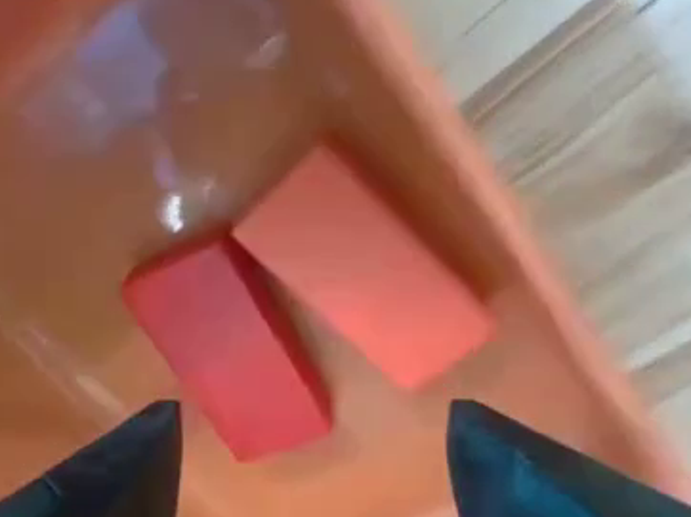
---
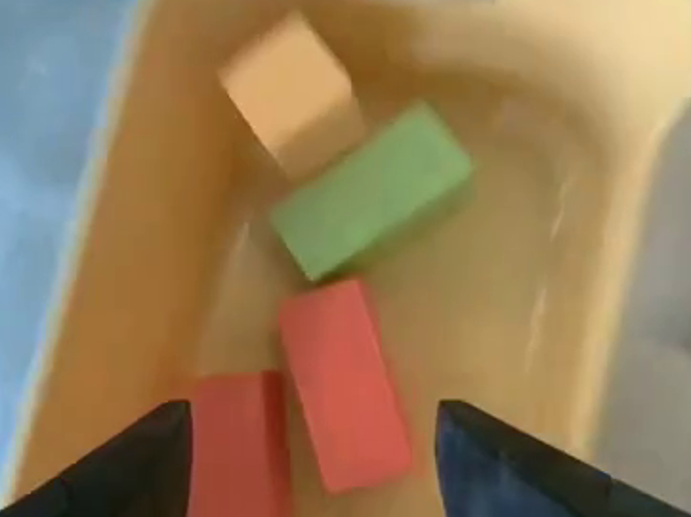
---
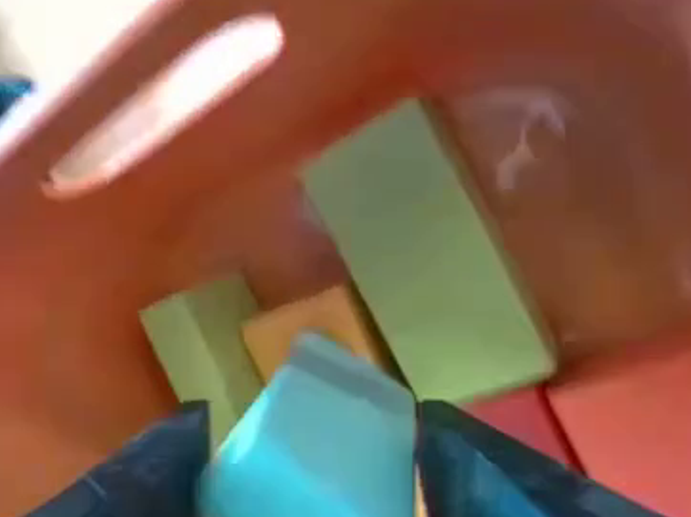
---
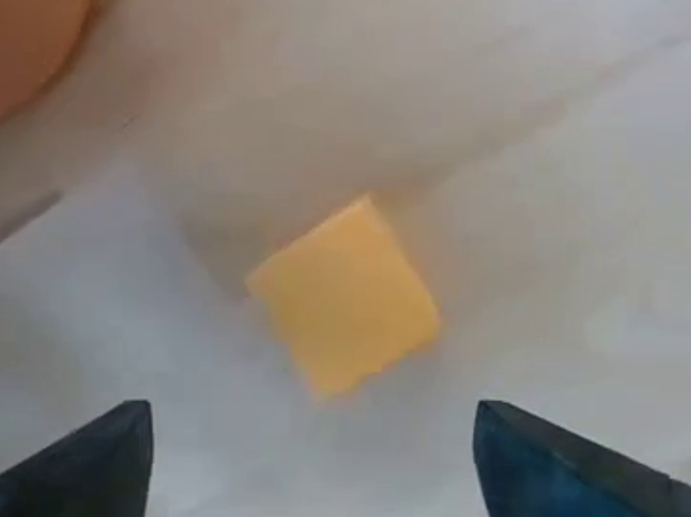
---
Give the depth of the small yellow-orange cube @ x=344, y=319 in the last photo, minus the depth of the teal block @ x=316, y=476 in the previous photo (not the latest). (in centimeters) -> 4.6 centimetres.
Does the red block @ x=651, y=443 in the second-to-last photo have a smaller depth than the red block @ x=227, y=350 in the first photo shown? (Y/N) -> Y.
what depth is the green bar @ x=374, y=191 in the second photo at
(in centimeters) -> ~18.7 centimetres.
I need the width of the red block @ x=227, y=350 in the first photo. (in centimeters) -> ~3.3 centimetres.
